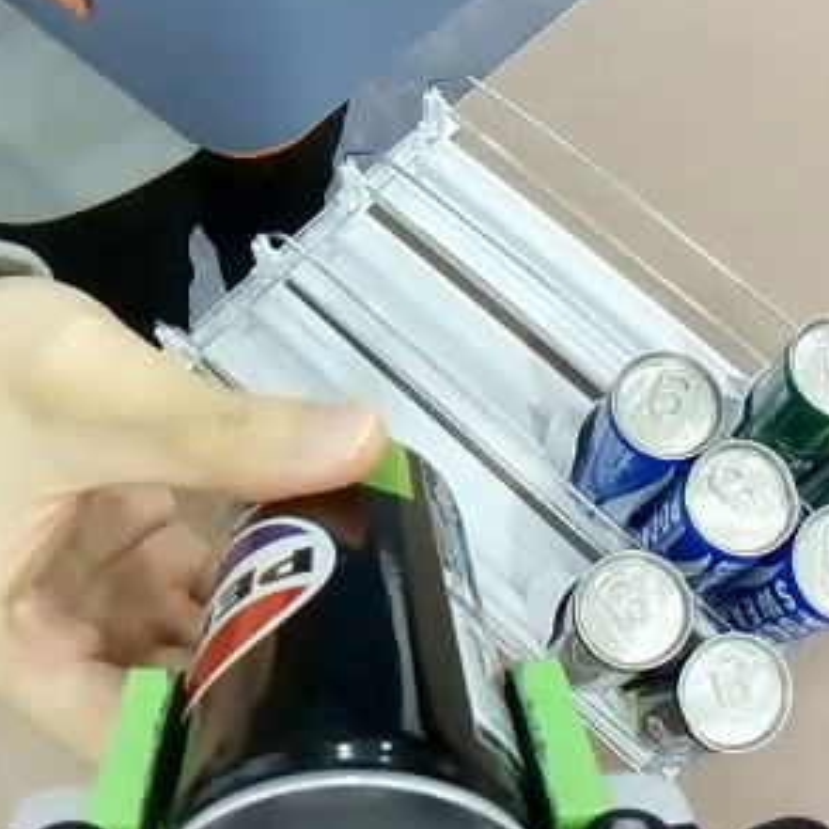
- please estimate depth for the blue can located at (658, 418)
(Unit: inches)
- 17 in
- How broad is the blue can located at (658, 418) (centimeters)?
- 5 cm
